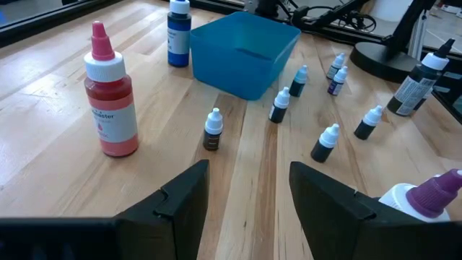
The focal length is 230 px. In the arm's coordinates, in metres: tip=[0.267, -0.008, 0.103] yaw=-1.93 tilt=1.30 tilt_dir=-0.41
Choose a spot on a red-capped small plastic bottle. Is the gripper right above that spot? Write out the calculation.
Red-capped small plastic bottle: at (108, 80)
Going straight down, the gripper lands: below the picture
Gap right in the picture ≈ -0.103 m
Gap up in the picture ≈ 0.085 m
Picture right, in the arm's axes = (cos(yaw), sin(yaw)) = (cos(-1.93), sin(-1.93)) = (-0.352, -0.936)
Picture up, in the arm's axes = (-sin(yaw), cos(yaw)) = (0.936, -0.352)
Move = gap right × picture right + gap up × picture up = -0.103 × (-0.352, -0.936) + 0.085 × (0.936, -0.352) = (0.116, 0.066) m
Target = tip + move = (0.267, -0.008) + (0.116, 0.066) = (0.383, 0.058) m
Length of the move = √(0.116² + 0.066²) = 0.133 m
Lined up (within 0.02 m)? 0.133 ≥ 0.02, so no
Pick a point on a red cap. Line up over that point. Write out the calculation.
Red cap: at (103, 51)
Going straight down, the gripper lands: below the picture
Gap right in the picture ≈ -0.105 m
Gap up in the picture ≈ 0.090 m
Picture right, in the arm's axes = (cos(yaw), sin(yaw)) = (cos(-1.93), sin(-1.93)) = (-0.352, -0.936)
Picture up, in the arm's axes = (-sin(yaw), cos(yaw)) = (0.936, -0.352)
Move = gap right × picture right + gap up × picture up = -0.105 × (-0.352, -0.936) + 0.090 × (0.936, -0.352) = (0.121, 0.067) m
Target = tip + move = (0.267, -0.008) + (0.121, 0.067) = (0.388, 0.059) m
Length of the move = √(0.121² + 0.067²) = 0.138 m
Lined up to begin with (within 0.02 m)? 0.138 ≥ 0.02, so no
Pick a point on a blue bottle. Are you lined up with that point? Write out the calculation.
Blue bottle: at (178, 19)
Going straight down, the gripper lands: below the picture
Gap right in the picture ≈ -0.089 m
Gap up in the picture ≈ 0.282 m
Picture right, in the arm's axes = (cos(yaw), sin(yaw)) = (cos(-1.93), sin(-1.93)) = (-0.352, -0.936)
Picture up, in the arm's axes = (-sin(yaw), cos(yaw)) = (0.936, -0.352)
Move = gap right × picture right + gap up × picture up = -0.089 × (-0.352, -0.936) + 0.282 × (0.936, -0.352) = (0.295, -0.016) m
Target = tip + move = (0.267, -0.008) + (0.295, -0.016) = (0.562, -0.024) m
Length of the move = √(0.295² + (-0.016)²) = 0.295 m
Lined up (within 0.02 m)? 0.295 ≥ 0.02, so no
